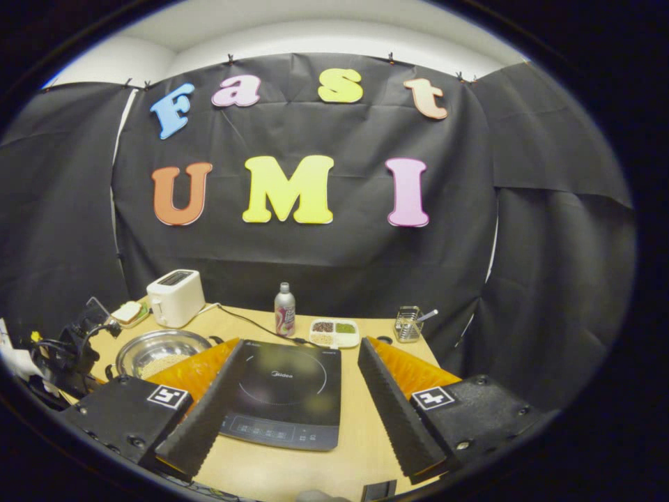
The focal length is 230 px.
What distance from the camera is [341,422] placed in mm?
323

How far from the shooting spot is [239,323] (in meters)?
0.684

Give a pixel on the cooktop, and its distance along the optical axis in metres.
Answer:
(286, 390), 0.367 metres

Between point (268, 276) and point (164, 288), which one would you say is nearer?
point (164, 288)

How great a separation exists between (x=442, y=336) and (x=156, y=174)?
162.2cm

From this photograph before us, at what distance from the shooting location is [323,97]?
77.9 cm

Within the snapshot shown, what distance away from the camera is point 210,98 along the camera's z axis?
0.720m

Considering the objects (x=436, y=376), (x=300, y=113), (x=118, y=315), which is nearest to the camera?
(x=436, y=376)

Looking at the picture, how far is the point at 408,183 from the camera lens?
0.814 metres

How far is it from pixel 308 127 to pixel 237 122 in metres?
0.317

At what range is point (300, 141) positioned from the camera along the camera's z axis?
801mm

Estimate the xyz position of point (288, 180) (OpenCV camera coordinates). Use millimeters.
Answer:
(-171, -308, 818)

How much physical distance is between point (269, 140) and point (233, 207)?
349 mm

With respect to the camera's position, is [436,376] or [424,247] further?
[424,247]

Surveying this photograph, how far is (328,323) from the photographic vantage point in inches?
28.55

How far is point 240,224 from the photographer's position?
821 millimetres

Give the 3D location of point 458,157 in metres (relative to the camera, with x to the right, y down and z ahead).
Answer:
(0.562, -0.455, 0.797)

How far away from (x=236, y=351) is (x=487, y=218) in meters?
1.067

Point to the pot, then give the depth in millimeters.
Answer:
(160, 351), 394 millimeters
